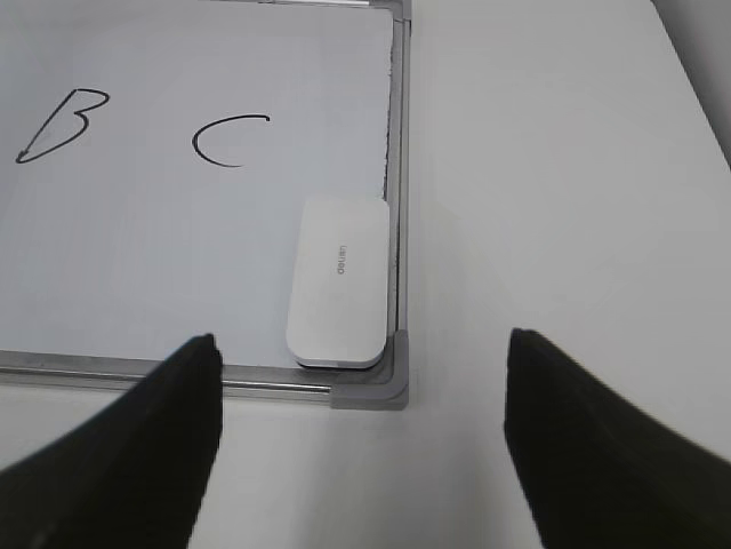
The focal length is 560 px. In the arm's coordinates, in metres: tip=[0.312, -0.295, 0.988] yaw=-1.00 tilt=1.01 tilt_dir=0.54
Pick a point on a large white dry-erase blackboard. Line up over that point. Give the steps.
Large white dry-erase blackboard: at (174, 128)
Where the gripper would land: (341, 523)
Gap right in the image ≈ -0.142 m
Gap up in the image ≈ 0.311 m
Image right, in the arm's axes = (cos(yaw), sin(yaw)) = (cos(-1.00), sin(-1.00)) = (0.540, -0.841)
Image up, in the arm's axes = (-sin(yaw), cos(yaw)) = (0.841, 0.540)
Move = gap right * image right + gap up * image up = -0.142 * (0.540, -0.841) + 0.311 * (0.841, 0.540) = (0.185, 0.287) m
Goal = tip + move = (0.312, -0.295) + (0.185, 0.287) = (0.497, -0.008) m
Length of the move = sqrt(0.185^2 + 0.287^2) = 0.341 m
Lined up already (within 0.02 m)? 0.341 >= 0.02, so no
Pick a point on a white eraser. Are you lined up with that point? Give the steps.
White eraser: at (338, 303)
Where the gripper would land: (341, 523)
Gap right in the image ≈ -0.003 m
Gap up in the image ≈ 0.118 m
Image right, in the arm's axes = (cos(yaw), sin(yaw)) = (cos(-1.00), sin(-1.00)) = (0.540, -0.841)
Image up, in the arm's axes = (-sin(yaw), cos(yaw)) = (0.841, 0.540)
Move = gap right * image right + gap up * image up = -0.003 * (0.540, -0.841) + 0.118 * (0.841, 0.540) = (0.098, 0.066) m
Goal = tip + move = (0.312, -0.295) + (0.098, 0.066) = (0.410, -0.229) m
Length of the move = sqrt(0.098^2 + 0.066^2) = 0.118 m
Lined up (within 0.02 m)? 0.118 >= 0.02, so no
